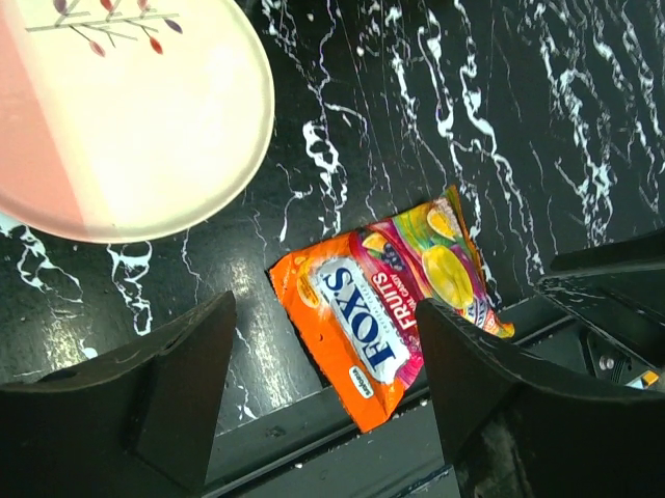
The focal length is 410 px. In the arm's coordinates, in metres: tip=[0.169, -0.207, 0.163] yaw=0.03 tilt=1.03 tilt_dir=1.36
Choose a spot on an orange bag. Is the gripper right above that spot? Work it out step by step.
Orange bag: at (349, 291)
Where the gripper would land: (248, 302)
Error right in the image ≈ 0.065 m
Error up in the image ≈ 0.010 m
Image right, in the arm's axes = (cos(yaw), sin(yaw)) = (cos(0.03), sin(0.03)) = (1.000, 0.030)
Image up, in the arm's axes = (-sin(yaw), cos(yaw)) = (-0.030, 1.000)
Move = error right · image right + error up · image up = 0.065 · (1.000, 0.030) + 0.010 · (-0.030, 1.000) = (0.065, 0.012) m
Target = tip + move = (0.169, -0.207) + (0.065, 0.012) = (0.234, -0.195) m
Distance to move = √(0.065² + 0.012²) = 0.066 m
Lined up (within 0.02 m)? 0.066 ≥ 0.02, so no
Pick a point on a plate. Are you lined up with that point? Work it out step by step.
Plate: at (137, 103)
Where the gripper would land: (248, 302)
Error right in the image ≈ -0.080 m
Error up in the image ≈ 0.131 m
Image right, in the arm's axes = (cos(yaw), sin(yaw)) = (cos(0.03), sin(0.03)) = (1.000, 0.030)
Image up, in the arm's axes = (-sin(yaw), cos(yaw)) = (-0.030, 1.000)
Move = error right · image right + error up · image up = -0.080 · (1.000, 0.030) + 0.131 · (-0.030, 1.000) = (-0.084, 0.129) m
Target = tip + move = (0.169, -0.207) + (-0.084, 0.129) = (0.085, -0.078) m
Distance to move = √((-0.084)² + 0.129²) = 0.154 m
Lined up (within 0.02 m)? 0.154 ≥ 0.02, so no
